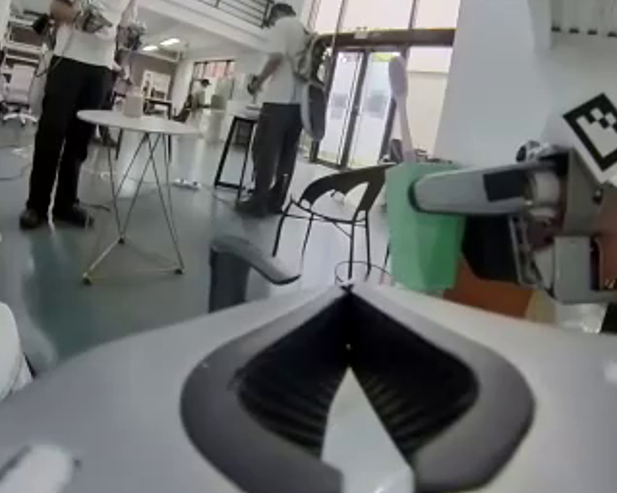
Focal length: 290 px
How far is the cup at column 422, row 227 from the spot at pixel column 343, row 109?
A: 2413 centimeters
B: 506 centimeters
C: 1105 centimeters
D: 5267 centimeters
B
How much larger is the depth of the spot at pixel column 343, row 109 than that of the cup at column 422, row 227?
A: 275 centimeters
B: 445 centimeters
B
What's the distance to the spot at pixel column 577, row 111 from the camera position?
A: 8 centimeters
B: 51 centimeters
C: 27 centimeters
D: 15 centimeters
D
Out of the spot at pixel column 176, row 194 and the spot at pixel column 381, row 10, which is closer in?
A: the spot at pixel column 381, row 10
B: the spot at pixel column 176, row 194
B
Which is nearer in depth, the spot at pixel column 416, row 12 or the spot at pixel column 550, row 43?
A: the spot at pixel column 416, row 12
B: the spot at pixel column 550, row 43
B
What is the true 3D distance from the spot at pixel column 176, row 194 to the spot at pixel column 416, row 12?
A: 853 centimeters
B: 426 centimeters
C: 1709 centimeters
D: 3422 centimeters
B
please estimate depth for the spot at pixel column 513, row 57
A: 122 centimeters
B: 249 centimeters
B
